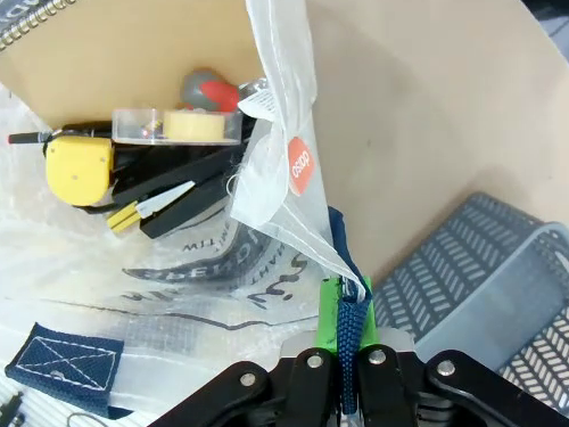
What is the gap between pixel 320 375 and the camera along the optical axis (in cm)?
9.5

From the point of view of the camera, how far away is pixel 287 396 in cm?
9.0

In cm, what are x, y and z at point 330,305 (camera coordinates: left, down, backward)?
(-1.4, 2.8, -12.3)

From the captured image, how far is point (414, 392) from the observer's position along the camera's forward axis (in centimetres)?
9.3

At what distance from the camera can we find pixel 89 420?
0.542 m

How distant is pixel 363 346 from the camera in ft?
0.359

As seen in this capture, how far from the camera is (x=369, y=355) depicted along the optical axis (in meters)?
0.101

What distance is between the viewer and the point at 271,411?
0.094 meters

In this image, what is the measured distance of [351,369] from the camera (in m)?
0.106

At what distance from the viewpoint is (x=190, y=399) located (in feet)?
0.299

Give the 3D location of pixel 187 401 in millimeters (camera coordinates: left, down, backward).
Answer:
(24, 45, -90)
